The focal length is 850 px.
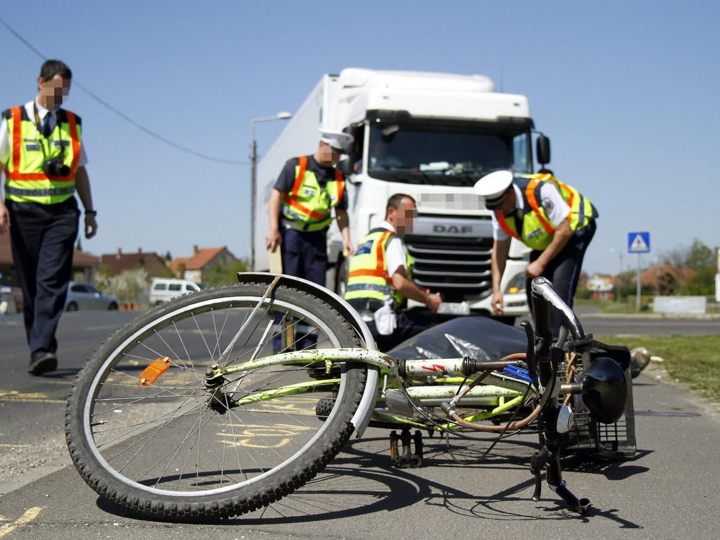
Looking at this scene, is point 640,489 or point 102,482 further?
point 640,489

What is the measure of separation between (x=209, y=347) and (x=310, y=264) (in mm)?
3576

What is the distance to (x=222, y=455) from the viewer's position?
149 inches

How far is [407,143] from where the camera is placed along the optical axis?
1070cm

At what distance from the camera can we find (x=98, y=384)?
2974mm

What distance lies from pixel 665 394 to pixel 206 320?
4.74 meters

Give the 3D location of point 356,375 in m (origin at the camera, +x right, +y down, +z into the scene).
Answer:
(-0.01, 0.36, 2.89)

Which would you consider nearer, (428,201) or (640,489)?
(640,489)

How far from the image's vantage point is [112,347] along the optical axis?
119 inches

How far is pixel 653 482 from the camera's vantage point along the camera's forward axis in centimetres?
360

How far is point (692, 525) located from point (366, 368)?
1.22 meters

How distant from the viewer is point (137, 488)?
2.78 meters

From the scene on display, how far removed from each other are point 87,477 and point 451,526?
1.23 meters

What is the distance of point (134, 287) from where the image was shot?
7648 cm

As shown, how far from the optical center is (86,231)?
6.75 m

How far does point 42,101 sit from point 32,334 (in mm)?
1807

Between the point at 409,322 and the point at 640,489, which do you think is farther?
the point at 409,322

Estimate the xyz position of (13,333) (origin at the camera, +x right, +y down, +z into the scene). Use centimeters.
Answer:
(-523, 96, 1265)

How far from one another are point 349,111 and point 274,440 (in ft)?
26.6

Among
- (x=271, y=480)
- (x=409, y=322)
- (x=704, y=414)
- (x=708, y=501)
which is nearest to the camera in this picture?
(x=271, y=480)

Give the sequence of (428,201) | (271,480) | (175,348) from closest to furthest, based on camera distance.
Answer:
1. (271,480)
2. (175,348)
3. (428,201)

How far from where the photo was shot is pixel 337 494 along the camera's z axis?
325 cm

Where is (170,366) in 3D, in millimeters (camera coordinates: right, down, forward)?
(-732, 373, 3268)
